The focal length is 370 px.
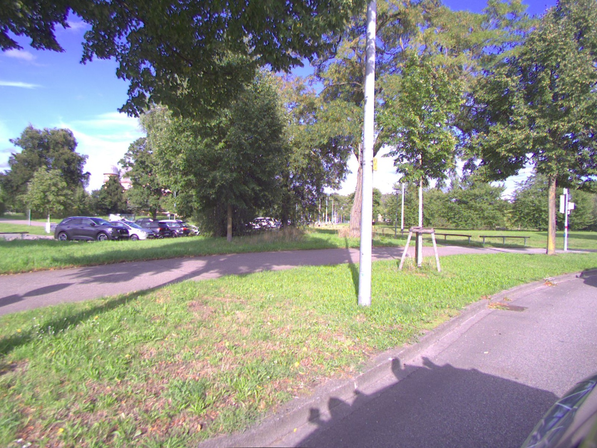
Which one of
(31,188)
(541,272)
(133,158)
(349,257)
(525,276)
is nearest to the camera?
(525,276)

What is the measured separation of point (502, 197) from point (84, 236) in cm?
6145

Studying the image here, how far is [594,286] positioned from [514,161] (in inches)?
355

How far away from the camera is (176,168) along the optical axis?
1687cm

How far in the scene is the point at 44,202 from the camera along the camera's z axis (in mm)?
32791

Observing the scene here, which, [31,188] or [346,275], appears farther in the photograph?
[31,188]

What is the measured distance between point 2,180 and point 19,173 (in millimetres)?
5632

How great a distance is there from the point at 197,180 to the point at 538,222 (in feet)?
186

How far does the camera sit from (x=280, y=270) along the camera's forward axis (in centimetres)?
944

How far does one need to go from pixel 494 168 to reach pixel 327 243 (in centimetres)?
796

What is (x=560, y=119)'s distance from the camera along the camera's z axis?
1422 cm

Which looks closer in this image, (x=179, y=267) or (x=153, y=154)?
(x=179, y=267)

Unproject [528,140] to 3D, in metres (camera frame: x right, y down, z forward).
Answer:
(8.83, -3.09, 15.01)

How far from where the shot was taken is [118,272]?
859cm

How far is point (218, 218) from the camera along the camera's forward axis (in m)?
22.1

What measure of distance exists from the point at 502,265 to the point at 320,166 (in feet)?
48.4

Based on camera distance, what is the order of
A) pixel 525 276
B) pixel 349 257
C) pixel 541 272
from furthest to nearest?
pixel 349 257, pixel 541 272, pixel 525 276

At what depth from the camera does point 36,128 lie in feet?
208

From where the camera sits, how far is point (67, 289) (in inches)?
264

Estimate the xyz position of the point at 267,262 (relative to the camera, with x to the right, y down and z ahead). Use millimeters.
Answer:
(-996, 1167, 11615)

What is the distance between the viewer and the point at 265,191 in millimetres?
15839

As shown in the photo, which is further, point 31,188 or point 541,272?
point 31,188

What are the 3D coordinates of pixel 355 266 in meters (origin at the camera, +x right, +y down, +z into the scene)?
(1.61, 1.19, 10.93)
